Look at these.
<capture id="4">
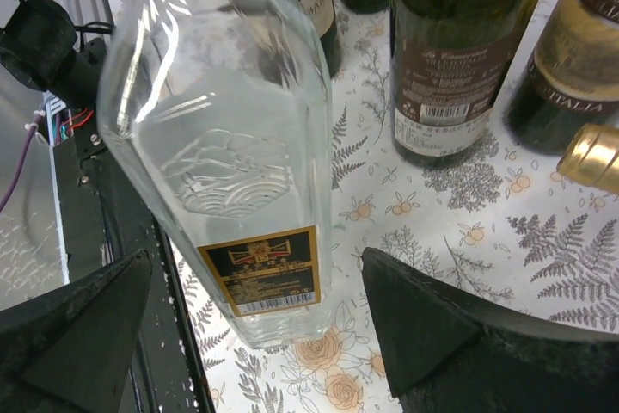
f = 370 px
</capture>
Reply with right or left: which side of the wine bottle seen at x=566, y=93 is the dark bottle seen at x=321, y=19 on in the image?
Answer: Left
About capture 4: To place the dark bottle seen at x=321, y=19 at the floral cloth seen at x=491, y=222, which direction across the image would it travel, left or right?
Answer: Right
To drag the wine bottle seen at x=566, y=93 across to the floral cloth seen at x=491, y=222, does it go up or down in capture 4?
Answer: Down
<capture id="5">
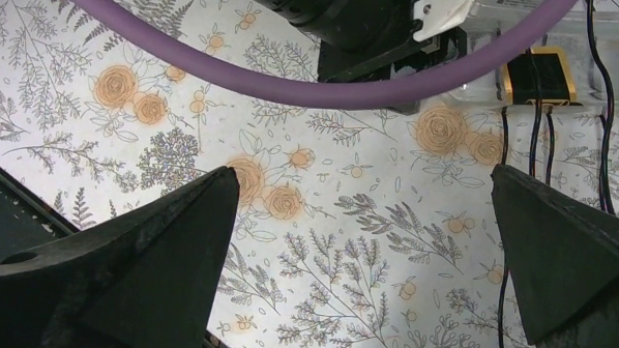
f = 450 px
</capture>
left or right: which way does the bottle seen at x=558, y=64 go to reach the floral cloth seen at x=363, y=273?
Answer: Left
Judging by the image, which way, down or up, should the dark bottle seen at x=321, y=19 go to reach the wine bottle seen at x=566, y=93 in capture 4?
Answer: Down
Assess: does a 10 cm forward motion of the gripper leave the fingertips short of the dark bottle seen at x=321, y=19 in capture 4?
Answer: Yes
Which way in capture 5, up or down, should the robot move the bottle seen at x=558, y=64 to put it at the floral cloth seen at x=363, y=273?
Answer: Down
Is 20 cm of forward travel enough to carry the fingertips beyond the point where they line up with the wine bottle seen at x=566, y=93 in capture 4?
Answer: Yes
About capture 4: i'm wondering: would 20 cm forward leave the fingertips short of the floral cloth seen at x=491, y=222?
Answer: No
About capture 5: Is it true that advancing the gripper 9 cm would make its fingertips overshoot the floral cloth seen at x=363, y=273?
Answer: Yes
